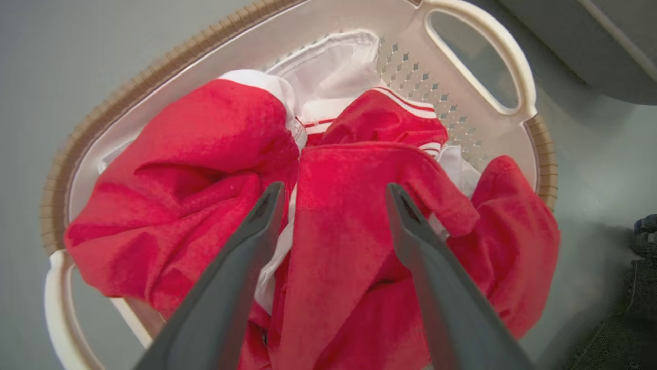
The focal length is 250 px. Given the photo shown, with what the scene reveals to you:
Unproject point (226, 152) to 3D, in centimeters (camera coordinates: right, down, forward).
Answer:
(-6.1, -1.4, 14.9)

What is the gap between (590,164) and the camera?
1.144 ft

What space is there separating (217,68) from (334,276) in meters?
0.167

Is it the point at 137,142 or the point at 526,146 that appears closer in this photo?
the point at 137,142

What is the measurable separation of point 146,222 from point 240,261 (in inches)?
3.41

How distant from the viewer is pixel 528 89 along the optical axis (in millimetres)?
161

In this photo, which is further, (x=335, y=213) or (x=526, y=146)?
(x=526, y=146)

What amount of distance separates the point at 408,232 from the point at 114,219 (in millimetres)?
139

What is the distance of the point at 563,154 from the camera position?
34.7cm

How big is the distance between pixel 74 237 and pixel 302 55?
0.205 meters

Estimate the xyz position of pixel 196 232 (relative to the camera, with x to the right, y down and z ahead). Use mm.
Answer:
(-72, 30, 134)

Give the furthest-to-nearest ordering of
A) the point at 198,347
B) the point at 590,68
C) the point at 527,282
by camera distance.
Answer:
the point at 590,68 > the point at 527,282 > the point at 198,347

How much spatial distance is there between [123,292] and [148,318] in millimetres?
35

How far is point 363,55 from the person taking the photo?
0.774 feet

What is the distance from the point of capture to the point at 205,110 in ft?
0.463

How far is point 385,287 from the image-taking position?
5.37 inches

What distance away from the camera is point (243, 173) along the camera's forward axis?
0.556 feet

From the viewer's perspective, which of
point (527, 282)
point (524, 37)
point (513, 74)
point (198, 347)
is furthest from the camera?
point (524, 37)

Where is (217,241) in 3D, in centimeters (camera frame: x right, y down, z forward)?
(-6.0, 3.5, 13.3)

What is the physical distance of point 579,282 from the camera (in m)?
0.314

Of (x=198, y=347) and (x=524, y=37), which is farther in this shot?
(x=524, y=37)

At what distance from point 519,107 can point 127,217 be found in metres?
0.250

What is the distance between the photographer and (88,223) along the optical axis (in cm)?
12.0
